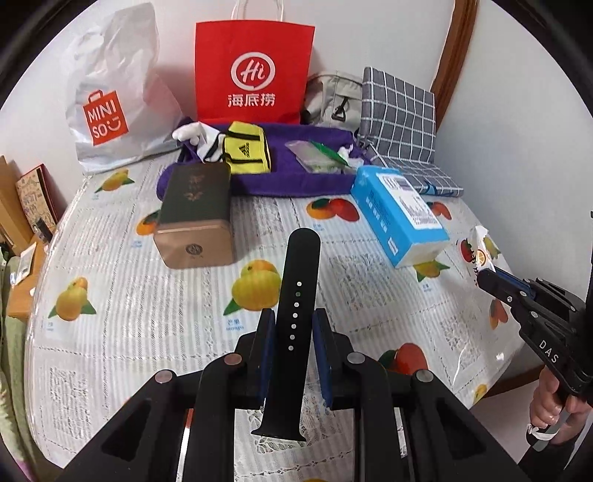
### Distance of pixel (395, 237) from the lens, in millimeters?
roughly 272 millimeters

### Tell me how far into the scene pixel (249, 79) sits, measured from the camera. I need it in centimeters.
roughly 34.0 centimeters

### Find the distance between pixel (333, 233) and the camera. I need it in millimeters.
roughly 307 millimeters

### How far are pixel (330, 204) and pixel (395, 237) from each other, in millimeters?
roughly 117 millimeters

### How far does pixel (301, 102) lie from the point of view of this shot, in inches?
roughly 16.1 inches

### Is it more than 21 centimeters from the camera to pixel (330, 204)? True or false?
true

